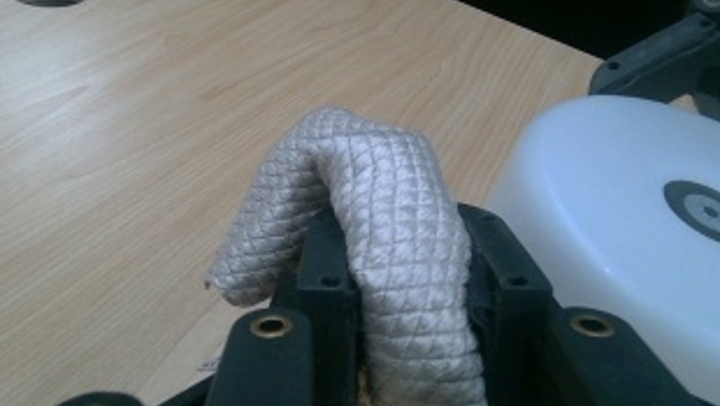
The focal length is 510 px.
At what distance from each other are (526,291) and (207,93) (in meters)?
0.262

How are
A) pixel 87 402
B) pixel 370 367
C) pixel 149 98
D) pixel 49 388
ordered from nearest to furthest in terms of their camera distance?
pixel 87 402 < pixel 370 367 < pixel 49 388 < pixel 149 98

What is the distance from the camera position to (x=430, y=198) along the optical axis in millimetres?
85

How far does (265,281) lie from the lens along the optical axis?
0.342ft

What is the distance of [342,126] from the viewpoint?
9.7 centimetres

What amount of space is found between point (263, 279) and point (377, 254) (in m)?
0.034

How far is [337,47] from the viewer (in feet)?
1.200

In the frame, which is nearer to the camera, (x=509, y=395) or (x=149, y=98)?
(x=509, y=395)

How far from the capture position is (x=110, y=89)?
11.13 inches

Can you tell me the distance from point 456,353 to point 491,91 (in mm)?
319

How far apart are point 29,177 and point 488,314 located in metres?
0.229

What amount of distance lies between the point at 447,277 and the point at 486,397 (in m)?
0.020

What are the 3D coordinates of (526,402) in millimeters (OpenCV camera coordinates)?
(26, 31, 77)

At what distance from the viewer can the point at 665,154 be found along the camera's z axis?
0.312 feet

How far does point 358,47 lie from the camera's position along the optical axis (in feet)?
1.220

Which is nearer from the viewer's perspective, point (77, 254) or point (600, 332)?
point (600, 332)

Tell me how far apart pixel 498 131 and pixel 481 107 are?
25 millimetres

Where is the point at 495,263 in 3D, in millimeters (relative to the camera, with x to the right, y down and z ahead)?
(22, 10, 81)

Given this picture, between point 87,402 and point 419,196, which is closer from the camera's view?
point 87,402

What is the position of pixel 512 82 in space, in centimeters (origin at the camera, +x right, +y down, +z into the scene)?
(11.4, -9.0, 38.3)

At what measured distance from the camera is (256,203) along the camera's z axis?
10.4 centimetres

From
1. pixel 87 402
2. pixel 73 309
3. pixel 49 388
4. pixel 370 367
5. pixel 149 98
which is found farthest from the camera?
pixel 149 98

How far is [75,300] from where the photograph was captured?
190 millimetres
